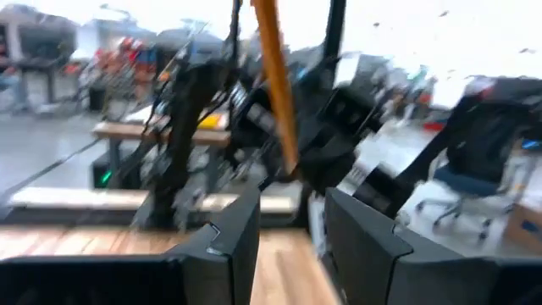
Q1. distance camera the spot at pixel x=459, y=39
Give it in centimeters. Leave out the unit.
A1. 445.9

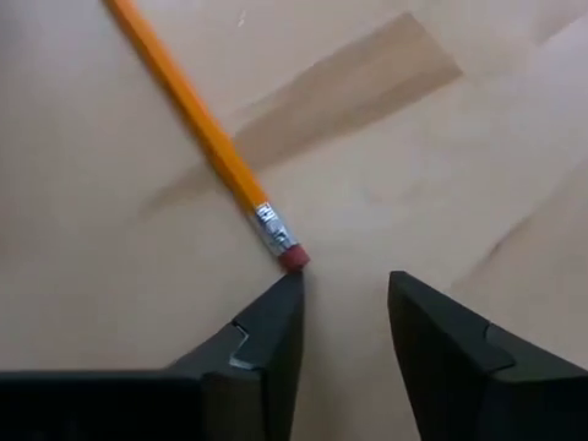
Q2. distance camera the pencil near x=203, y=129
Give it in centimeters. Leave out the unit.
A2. 11.7

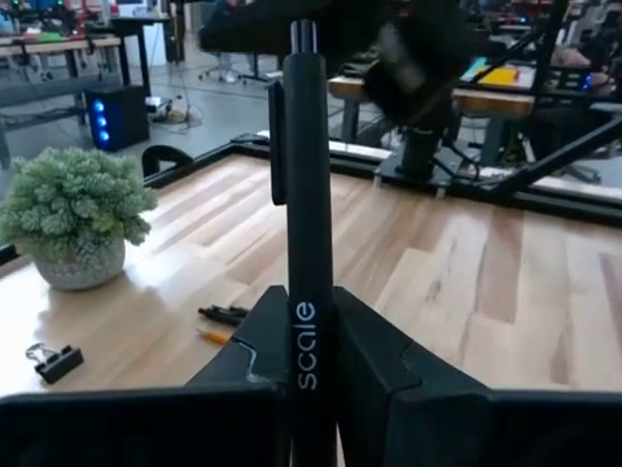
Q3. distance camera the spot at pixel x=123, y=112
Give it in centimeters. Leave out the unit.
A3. 341.5

